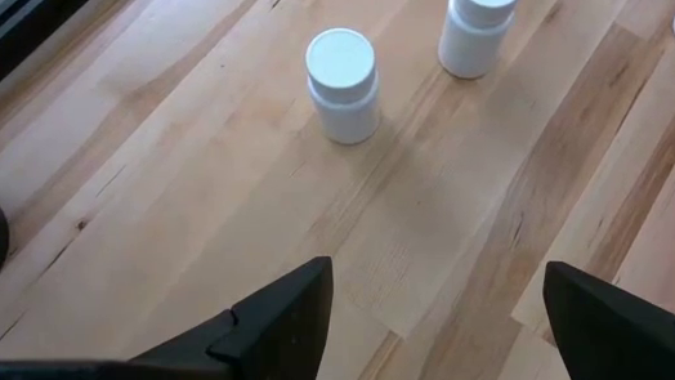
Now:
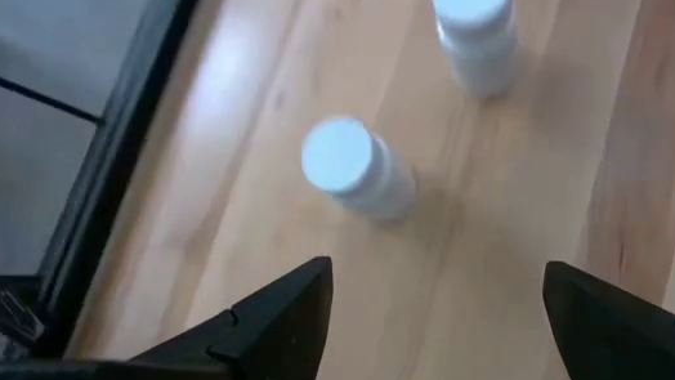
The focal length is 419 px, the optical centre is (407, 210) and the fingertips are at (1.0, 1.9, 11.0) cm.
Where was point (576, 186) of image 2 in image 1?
[503, 170]
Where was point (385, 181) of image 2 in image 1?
[365, 101]
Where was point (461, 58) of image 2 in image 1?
[462, 32]
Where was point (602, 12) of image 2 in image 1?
[562, 53]
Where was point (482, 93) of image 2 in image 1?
[457, 71]
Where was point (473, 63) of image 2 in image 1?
[466, 42]
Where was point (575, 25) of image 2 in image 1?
[541, 53]
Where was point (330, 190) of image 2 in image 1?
[323, 83]
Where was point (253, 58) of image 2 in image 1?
out of view
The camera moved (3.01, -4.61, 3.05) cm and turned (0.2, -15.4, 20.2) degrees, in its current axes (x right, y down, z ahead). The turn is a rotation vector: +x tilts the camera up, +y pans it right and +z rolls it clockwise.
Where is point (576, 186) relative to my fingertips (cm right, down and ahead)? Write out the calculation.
Match in image 1: (503, 170)
Lens distortion: small
Corrected for the turn = (503, 170) rotated by (-0.2, 15.4, -20.2) degrees = (607, 113)
Shift in y = 113 - 186 = -73 px
Pixels from centre = 113 - 210 = -97 px
Depth = (focal length * move down - pixels from centre * move ahead) / shift = (419 * (-4.61) - (-97) * 3.05) / (-73) = (-1931.59 - (-295.85)) / (-73) = -1635.74 / (-73) = 22.4 cm
Right of the camera = (x - centre x) * depth / focal length = (576 - 407) * 22.4 / 419 = 9.0 cm
Down from the camera = (y - centre y) * depth / focal length = (186 - 210) * 22.4 / 419 = -1.3 cm
From the fingertips = (right, down, depth) - fingertips = (9.0, -1.3, 22.4) - (1.0, 1.9, 11.0) = (8.0, -3.2, 11.4) cm
Is that point where the fingertips would close? no
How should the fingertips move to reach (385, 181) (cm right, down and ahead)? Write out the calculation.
Match in image 1: (365, 101)
Lens distortion: small
Corrected for the turn = (365, 101) rotated by (-0.2, 15.4, -20.2) degrees = (441, 104)
Shift in y = 104 - 181 = -77 px
Pixels from centre = 104 - 210 = -106 px
Depth = (focal length * move down - pixels from centre * move ahead) / shift = (419 * (-4.61) - (-106) * 3.05) / (-77) = (-1931.59 - (-323.3)) / (-77) = -1608.29 / (-77) = 20.9 cm
Right of the camera = (x - centre x) * depth / focal length = (385 - 407) * 20.9 / 419 = -1.1 cm
Down from the camera = (y - centre y) * depth / focal length = (181 - 210) * 20.9 / 419 = -1.4 cm
From the fingertips = (right, down, depth) - fingertips = (-1.1, -1.4, 20.9) - (1.0, 1.9, 11.0) = (-2.1, -3.3, 9.9) cm
Is that point where the fingertips would close? no
